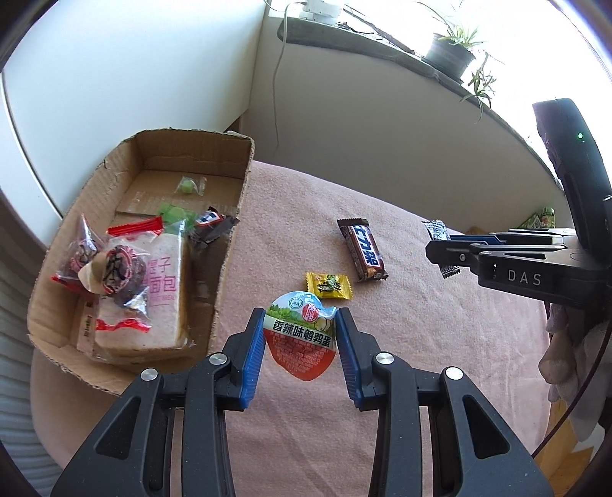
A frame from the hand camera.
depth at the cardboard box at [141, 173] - 24.3 cm
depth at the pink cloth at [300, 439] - 14.7 cm
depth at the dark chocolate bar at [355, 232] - 24.7 cm
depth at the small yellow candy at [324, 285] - 21.8 cm
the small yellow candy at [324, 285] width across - 2.3 cm
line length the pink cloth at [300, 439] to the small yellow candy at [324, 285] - 14.1 cm
